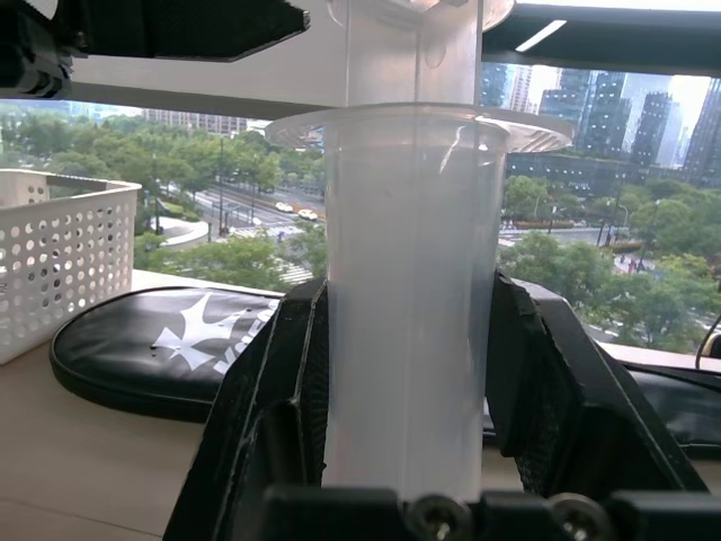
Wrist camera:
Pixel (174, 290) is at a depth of 19.2 in.
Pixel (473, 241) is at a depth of 3.3 in.
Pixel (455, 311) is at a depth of 3.3 in.
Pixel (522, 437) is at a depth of 2.9 in.
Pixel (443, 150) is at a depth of 3.1 in.
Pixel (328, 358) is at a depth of 3.6 in.
